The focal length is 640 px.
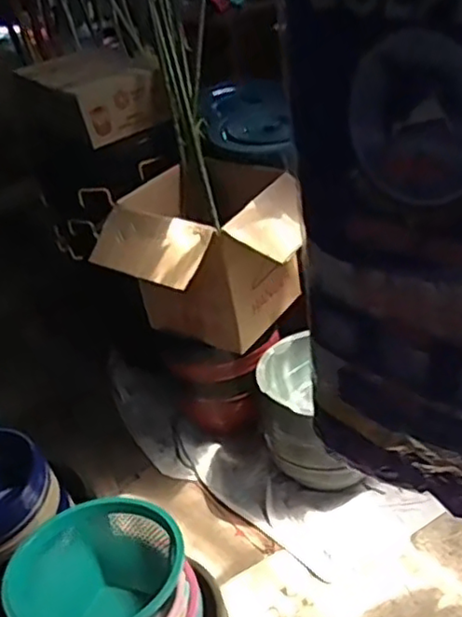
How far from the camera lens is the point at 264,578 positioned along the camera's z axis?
166.6 cm

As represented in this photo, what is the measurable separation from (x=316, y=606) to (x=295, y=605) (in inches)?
2.15

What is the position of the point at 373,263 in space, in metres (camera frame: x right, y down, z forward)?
(0.073, -0.023, 0.328)

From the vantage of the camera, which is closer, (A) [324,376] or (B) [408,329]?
(B) [408,329]

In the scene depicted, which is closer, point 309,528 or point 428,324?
point 428,324

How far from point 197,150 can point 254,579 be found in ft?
3.898

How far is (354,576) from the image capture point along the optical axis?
160.5 cm

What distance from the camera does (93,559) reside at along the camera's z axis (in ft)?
4.455

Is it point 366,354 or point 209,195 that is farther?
point 209,195

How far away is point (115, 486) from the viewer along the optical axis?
6.683ft

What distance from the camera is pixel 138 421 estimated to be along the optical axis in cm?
221.9

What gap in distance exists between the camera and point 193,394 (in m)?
1.988

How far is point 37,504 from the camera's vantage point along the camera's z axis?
60.02 inches

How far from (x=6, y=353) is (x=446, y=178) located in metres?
2.468

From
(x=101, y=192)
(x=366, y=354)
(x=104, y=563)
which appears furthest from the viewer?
(x=101, y=192)

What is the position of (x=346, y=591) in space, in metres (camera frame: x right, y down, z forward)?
(0.302, 0.750, 1.584)

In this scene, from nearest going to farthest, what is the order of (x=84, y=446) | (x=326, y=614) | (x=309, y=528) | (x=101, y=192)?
(x=326, y=614)
(x=309, y=528)
(x=101, y=192)
(x=84, y=446)

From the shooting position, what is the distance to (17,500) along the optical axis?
4.988 feet

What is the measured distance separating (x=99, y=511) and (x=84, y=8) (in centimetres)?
180.0

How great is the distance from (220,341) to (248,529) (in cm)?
55.2

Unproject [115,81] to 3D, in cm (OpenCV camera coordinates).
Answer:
(-30.3, -60.1, 188.6)

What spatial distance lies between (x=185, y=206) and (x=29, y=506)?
0.924 metres

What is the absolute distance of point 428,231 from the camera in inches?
11.50
